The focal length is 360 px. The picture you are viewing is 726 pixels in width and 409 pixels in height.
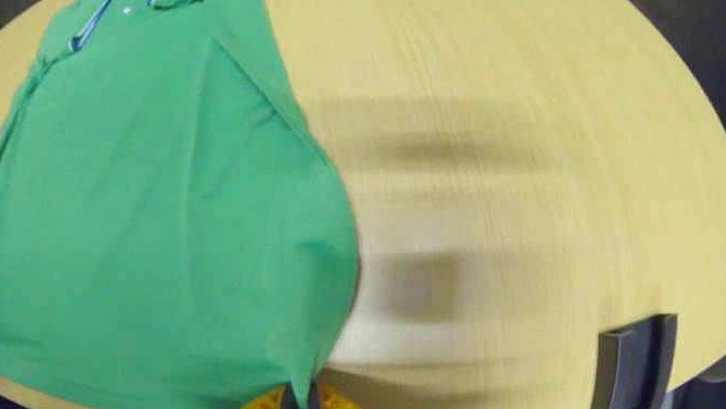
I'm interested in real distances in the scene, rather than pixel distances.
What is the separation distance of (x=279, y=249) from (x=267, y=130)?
76mm

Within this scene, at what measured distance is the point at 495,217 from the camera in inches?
6.68

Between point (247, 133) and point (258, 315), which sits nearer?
point (258, 315)

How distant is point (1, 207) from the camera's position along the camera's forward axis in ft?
0.598

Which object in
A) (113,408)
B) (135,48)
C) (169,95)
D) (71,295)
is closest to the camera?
(113,408)

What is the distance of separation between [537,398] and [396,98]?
200mm

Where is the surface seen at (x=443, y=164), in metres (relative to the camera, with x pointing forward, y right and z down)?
(0.180, 0.042, -0.024)

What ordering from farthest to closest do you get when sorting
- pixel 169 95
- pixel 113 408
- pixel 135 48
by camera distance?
pixel 135 48
pixel 169 95
pixel 113 408

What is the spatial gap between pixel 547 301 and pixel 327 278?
11.4 cm

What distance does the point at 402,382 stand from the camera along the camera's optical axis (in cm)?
14.6

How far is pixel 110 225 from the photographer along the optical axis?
0.564 feet

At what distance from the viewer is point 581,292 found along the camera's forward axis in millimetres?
156

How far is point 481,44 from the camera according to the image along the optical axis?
207mm

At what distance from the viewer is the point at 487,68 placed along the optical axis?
0.656 ft

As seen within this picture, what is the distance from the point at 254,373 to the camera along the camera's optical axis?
14.7 centimetres

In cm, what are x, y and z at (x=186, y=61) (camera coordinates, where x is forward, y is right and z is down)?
(20.9, -11.9, -12.1)

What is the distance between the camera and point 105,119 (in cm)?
19.9

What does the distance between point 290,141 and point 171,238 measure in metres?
0.089

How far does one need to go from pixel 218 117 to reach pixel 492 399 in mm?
232

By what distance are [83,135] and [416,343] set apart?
0.895 ft

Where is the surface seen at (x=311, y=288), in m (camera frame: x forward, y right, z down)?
(0.158, -0.024, 0.044)

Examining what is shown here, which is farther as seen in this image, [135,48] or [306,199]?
[135,48]

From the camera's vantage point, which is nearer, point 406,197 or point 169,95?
point 406,197
